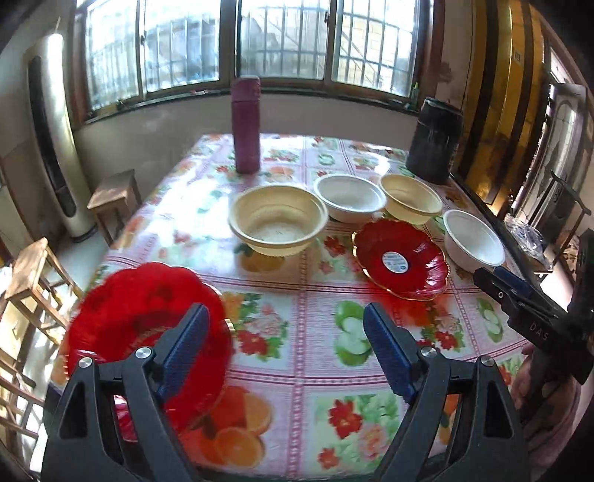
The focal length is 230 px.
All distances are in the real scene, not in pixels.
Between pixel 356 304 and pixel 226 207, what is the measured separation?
282 millimetres

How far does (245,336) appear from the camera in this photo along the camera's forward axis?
0.775ft

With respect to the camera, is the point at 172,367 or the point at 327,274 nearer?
the point at 172,367

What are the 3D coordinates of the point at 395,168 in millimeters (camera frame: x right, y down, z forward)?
(328, -221, 599)

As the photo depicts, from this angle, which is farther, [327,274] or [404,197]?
[404,197]

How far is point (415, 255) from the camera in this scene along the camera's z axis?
322 mm

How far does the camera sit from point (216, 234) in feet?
1.173

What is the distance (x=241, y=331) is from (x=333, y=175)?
1.067 ft

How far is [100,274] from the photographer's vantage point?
263mm

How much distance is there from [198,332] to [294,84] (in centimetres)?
149.2

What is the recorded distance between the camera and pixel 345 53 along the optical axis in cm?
109.5

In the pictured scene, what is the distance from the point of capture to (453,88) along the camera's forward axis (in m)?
0.954

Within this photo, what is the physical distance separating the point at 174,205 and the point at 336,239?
0.308 m

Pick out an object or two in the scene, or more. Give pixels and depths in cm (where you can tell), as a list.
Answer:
- tall white air conditioner [56, 129]
- black jug [434, 141]: 49.2 cm
- maroon flask [245, 126]: 44.0 cm
- flowered tablecloth [297, 282]: 29.6 cm

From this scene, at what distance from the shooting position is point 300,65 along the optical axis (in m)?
1.180

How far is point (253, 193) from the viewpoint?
0.365 m

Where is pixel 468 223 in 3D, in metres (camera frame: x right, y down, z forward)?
(0.374, -0.040, 0.356)

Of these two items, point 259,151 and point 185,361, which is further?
point 259,151
